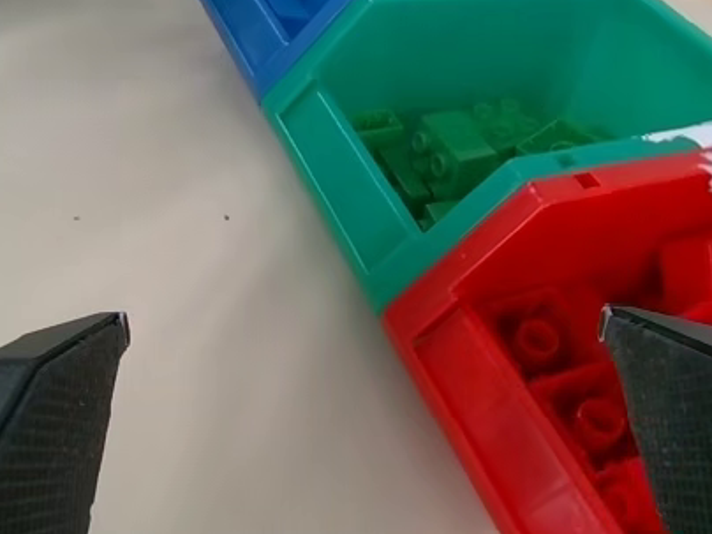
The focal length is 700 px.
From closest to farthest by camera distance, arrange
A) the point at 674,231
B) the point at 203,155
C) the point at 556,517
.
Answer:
the point at 556,517
the point at 674,231
the point at 203,155

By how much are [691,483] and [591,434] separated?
0.404ft

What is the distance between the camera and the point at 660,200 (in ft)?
0.73

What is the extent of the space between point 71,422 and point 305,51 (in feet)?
0.76

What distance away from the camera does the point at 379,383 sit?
24.5cm

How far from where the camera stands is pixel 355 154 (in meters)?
0.26

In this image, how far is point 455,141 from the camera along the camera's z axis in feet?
0.94

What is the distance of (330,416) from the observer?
9.15 inches

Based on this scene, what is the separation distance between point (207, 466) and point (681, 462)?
0.524 feet

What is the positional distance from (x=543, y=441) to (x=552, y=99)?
0.21m

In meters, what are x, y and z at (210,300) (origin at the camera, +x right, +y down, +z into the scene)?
(-0.054, 0.012, 0.258)

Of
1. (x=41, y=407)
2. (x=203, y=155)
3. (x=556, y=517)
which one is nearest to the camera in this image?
(x=41, y=407)

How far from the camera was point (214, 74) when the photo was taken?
355 mm

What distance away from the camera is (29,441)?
68 mm

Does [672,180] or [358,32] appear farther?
[358,32]

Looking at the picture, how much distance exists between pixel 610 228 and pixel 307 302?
0.11 metres

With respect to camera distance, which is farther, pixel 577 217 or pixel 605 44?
pixel 605 44

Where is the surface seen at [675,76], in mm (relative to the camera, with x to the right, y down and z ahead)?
(138, -83, 306)

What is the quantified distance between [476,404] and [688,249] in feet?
0.31

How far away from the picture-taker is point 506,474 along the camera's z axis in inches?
7.66

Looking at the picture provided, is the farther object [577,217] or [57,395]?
[577,217]

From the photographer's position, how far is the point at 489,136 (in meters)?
0.31

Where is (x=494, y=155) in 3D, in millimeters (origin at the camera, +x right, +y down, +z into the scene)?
(56, -45, 288)
